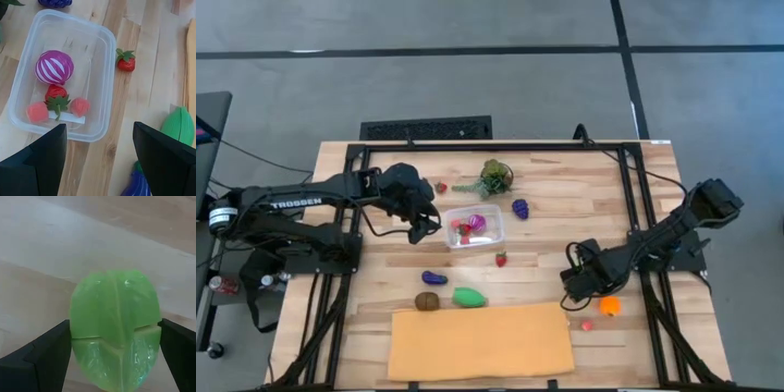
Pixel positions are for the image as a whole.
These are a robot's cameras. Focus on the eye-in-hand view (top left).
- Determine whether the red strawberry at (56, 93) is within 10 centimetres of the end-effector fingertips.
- no
